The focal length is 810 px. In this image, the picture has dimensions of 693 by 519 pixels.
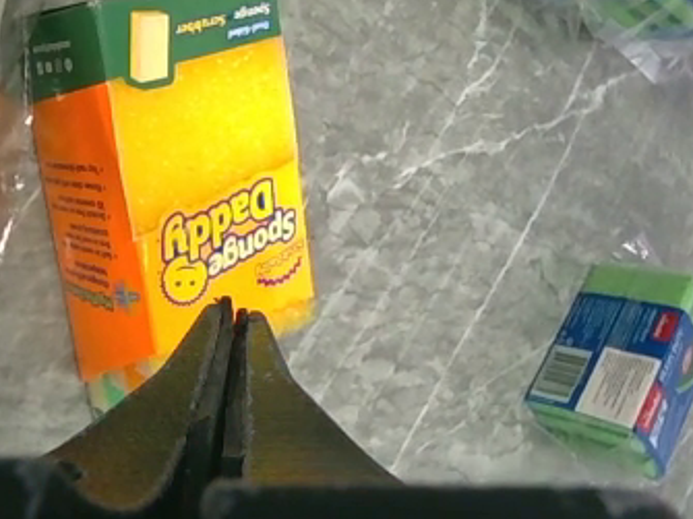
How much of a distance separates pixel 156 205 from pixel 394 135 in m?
0.200

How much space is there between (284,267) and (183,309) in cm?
4.3

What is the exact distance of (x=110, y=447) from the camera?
3.21 inches

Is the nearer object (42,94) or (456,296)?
(42,94)

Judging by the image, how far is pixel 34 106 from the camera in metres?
0.277

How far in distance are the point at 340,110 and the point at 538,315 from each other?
0.744ft

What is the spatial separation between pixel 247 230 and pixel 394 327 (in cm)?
18.5

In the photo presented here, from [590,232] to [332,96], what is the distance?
0.267m

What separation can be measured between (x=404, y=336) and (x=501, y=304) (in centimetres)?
9.2

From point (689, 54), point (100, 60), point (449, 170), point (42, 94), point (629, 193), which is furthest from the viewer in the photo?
point (689, 54)

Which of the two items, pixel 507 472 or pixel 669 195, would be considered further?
pixel 669 195

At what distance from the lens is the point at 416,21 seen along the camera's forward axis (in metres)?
0.430

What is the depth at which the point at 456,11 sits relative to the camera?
451 millimetres

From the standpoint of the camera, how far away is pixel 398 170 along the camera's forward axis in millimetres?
433

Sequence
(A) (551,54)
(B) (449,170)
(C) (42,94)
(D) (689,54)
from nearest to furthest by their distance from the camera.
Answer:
(C) (42,94), (B) (449,170), (A) (551,54), (D) (689,54)

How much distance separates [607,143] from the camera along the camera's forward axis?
58.5 cm

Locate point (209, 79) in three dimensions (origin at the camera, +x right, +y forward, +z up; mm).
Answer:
(-45, 261, 59)

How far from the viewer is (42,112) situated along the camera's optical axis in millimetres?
273

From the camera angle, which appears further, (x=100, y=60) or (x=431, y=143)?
(x=431, y=143)

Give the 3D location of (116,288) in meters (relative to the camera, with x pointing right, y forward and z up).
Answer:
(-0.076, 0.264, -0.010)

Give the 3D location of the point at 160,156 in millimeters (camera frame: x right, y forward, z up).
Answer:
(-59, 253, 33)

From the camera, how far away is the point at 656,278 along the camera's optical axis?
0.562 m

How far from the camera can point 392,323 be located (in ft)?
1.456
